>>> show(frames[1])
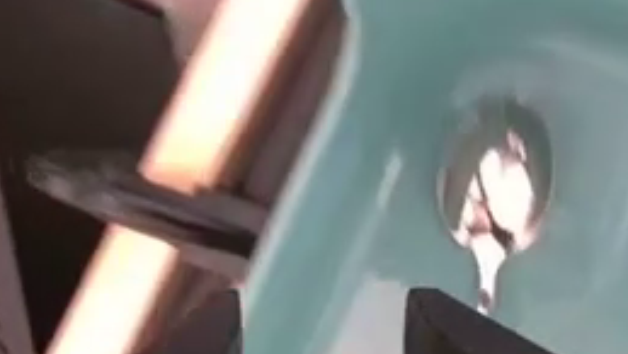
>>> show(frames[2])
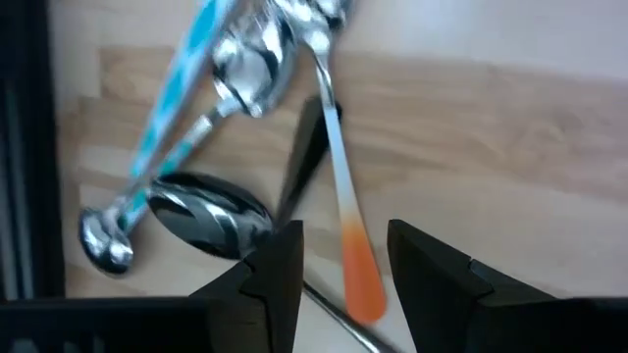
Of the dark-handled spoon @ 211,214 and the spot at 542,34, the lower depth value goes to the spot at 542,34.
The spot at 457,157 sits 0.144m from the camera.
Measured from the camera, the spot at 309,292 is 0.175m away.
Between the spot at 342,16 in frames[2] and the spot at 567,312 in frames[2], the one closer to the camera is the spot at 567,312 in frames[2].
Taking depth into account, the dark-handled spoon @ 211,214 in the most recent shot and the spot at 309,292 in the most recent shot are 0.068m apart.
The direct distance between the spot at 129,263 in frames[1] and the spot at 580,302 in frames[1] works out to 0.148m.
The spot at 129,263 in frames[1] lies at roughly 0.266m from the camera.
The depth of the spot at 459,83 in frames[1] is 0.255m.
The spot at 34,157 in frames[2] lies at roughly 0.185m from the camera.
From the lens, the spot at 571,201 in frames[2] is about 0.136m away.
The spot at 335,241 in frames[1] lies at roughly 0.260m from the camera.
